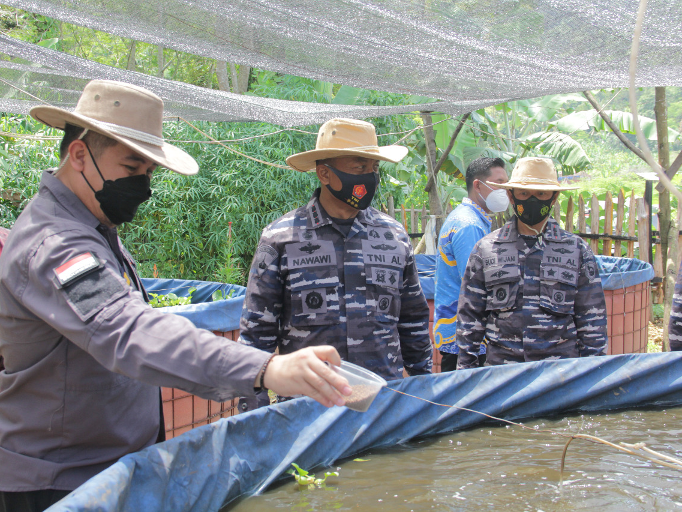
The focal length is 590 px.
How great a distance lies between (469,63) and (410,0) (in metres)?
0.98

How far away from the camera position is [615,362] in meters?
2.64

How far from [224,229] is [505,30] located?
19.1 ft

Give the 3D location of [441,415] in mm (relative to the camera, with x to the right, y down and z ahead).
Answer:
(393, 622, 2316)

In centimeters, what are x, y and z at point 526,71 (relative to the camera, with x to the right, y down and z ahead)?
(118, -117, 377)

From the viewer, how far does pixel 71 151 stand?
152 cm

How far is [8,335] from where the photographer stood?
1464mm

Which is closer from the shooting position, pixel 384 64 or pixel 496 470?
pixel 496 470

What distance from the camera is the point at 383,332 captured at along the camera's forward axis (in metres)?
2.61

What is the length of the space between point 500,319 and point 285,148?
233 inches

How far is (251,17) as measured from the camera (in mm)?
3158

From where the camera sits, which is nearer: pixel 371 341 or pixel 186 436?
pixel 186 436

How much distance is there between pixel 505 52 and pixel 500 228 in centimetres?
103

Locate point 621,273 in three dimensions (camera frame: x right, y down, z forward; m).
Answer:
(2.32, 0.14, 4.93)

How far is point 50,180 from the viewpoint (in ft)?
4.99

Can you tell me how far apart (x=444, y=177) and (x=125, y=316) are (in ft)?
47.6

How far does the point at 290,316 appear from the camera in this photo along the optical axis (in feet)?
8.49

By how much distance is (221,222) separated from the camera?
8275 millimetres

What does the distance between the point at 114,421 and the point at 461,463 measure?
3.83 feet

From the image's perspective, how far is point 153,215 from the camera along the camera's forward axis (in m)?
8.52

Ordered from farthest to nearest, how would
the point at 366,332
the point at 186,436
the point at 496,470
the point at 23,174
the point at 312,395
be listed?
the point at 23,174 → the point at 366,332 → the point at 496,470 → the point at 186,436 → the point at 312,395

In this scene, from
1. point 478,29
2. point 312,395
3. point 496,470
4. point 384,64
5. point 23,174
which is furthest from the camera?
point 23,174

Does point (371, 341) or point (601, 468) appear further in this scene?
point (371, 341)
